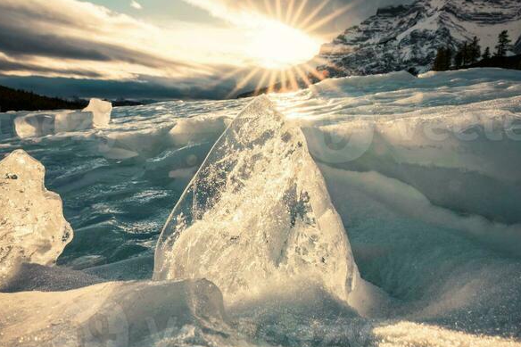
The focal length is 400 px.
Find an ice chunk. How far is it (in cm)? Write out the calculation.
Position in the image: (257, 214)
Edges: (234, 121), (275, 287)
Apparent size = sqrt((275 - 234)^2 + (287 - 121)^2) = 171 px
Actual size: about 27.0 cm
Depth = focal length * actual size / apparent size = 400 * 27.0 / 171 = 63.2 cm
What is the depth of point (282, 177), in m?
0.66
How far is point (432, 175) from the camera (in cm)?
90.2
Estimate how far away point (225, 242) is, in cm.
61.1
